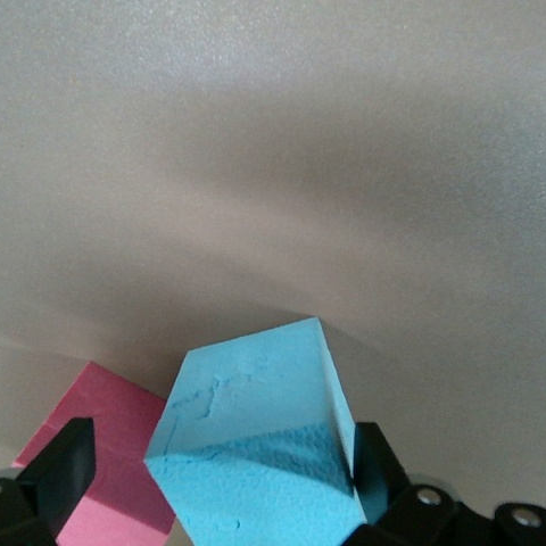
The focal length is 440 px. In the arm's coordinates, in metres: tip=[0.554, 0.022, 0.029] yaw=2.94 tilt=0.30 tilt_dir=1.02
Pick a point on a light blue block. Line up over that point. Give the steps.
Light blue block: pixel (250, 454)
Going straight down, the gripper lands at: (225, 444)
Gap right in the picture ≈ 0.013 m
Gap up in the picture ≈ 0.021 m, after correcting for the viewing angle (in raw pixels, the point is below the landing spot)
Picture right, in the arm's axes = (cos(yaw), sin(yaw)) = (cos(2.94), sin(2.94)) = (-0.980, 0.200)
Picture up, in the arm's axes = (-sin(yaw), cos(yaw)) = (-0.200, -0.980)
Move = gap right × picture right + gap up × picture up = 0.013 × (-0.980, 0.200) + 0.021 × (-0.200, -0.980) = (-0.017, -0.018) m
Target = tip + move = (0.554, 0.022) + (-0.017, -0.018) = (0.537, 0.004) m
Length of the move = √((-0.017)² + (-0.018)²) = 0.025 m
Already lined up (within 0.02 m)? 0.025 ≥ 0.02, so no
